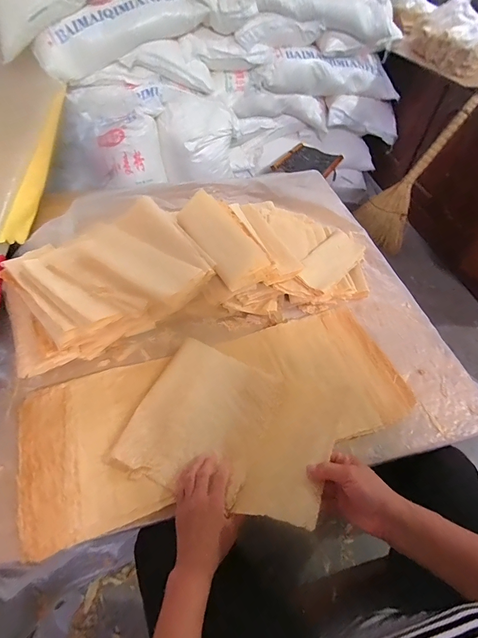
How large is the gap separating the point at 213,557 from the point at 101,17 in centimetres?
184.4

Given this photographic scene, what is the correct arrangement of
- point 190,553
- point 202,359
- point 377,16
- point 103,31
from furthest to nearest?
point 377,16, point 103,31, point 202,359, point 190,553

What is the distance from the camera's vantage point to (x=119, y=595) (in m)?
0.87

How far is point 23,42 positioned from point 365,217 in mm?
1702

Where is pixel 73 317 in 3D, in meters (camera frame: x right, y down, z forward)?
(-0.318, -0.004, 0.635)

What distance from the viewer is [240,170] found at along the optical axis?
6.135 ft

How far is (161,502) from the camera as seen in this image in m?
0.55

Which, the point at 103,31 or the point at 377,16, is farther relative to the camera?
the point at 377,16

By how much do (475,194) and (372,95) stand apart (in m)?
0.73

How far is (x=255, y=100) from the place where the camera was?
1683 mm

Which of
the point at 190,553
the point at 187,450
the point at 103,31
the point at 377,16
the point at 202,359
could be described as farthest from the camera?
the point at 377,16

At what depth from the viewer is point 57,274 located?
0.69 m

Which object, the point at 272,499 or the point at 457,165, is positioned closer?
the point at 272,499

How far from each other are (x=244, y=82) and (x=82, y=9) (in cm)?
73.2

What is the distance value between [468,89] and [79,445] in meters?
1.92

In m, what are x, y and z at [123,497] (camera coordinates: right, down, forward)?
(-0.188, 0.291, 0.545)

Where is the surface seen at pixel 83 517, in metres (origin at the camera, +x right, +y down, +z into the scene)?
(-0.245, 0.312, 0.527)

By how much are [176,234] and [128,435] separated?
42.8cm

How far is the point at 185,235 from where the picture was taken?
2.509 ft

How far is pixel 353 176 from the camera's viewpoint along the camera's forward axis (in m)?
2.05

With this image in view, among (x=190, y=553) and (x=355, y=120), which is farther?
(x=355, y=120)

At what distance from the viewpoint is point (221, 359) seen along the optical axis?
0.70 meters

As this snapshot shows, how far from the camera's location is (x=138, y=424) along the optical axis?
585 mm
